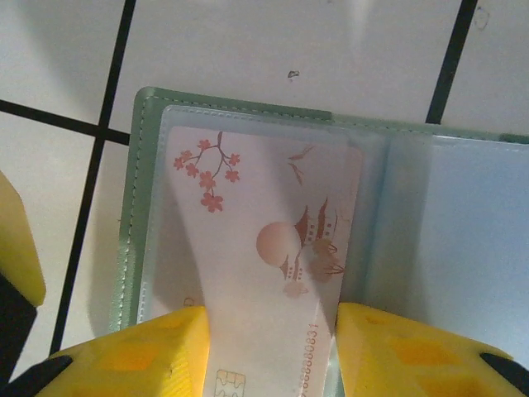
The left/right gap between the gripper fingers and the card holder at (132, 207) measures 2 in left.
In the camera picture, the vertical way to aim at the credit card at (264, 247) is up.
